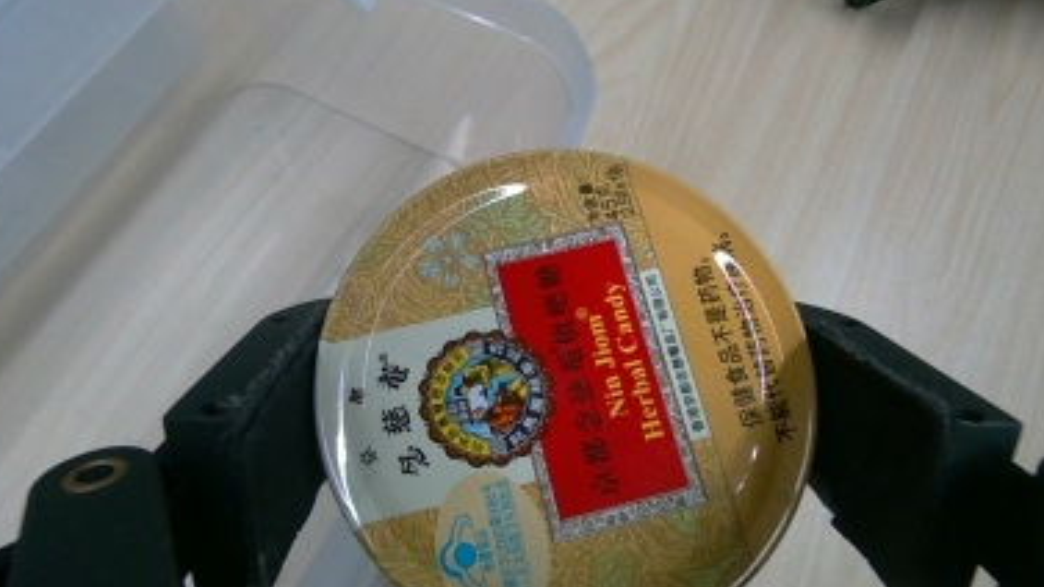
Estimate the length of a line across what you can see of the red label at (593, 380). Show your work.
Real span: about 3.4 cm
Opposite edges: (561, 252), (624, 502)
Span in pixels = sqrt((624 - 561)^2 + (502 - 252)^2) = 258 px
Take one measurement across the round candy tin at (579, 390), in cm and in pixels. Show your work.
Real span: about 6.6 cm
Opposite edges: (319, 390), (812, 390)
Span in pixels = 812 - 319 = 493 px
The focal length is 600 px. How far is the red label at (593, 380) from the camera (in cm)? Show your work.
Distance from the camera = focal length * real span / span in pixels = 600 * 3.4 / 258 = 7.9 cm
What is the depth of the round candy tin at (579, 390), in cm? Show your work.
Distance from the camera = focal length * real span / span in pixels = 600 * 6.6 / 493 = 8.0 cm
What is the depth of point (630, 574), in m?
0.076
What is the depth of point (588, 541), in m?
0.077
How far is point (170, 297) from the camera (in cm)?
25.6
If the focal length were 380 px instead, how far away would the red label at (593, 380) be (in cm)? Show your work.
Distance from the camera = focal length * real span / span in pixels = 380 * 3.4 / 258 = 5.0 cm
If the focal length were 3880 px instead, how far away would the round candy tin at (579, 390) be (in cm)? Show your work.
Distance from the camera = focal length * real span / span in pixels = 3880 * 6.6 / 493 = 51.9 cm
